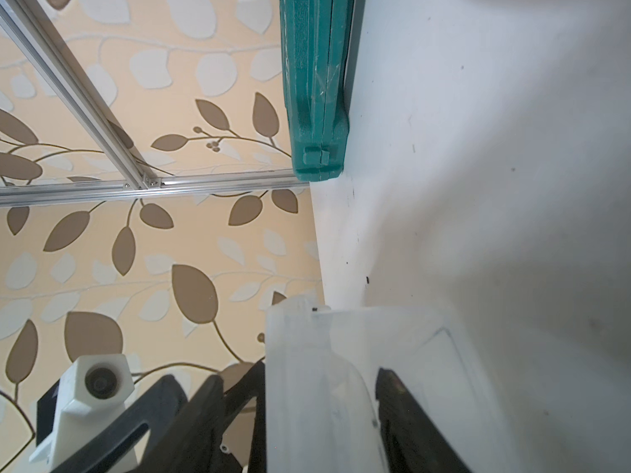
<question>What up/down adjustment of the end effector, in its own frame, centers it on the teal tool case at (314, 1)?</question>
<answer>Up: 13.0 centimeters</answer>
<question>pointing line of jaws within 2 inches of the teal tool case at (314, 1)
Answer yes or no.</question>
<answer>No</answer>
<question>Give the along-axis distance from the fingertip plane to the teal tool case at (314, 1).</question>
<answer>17.0 centimeters</answer>
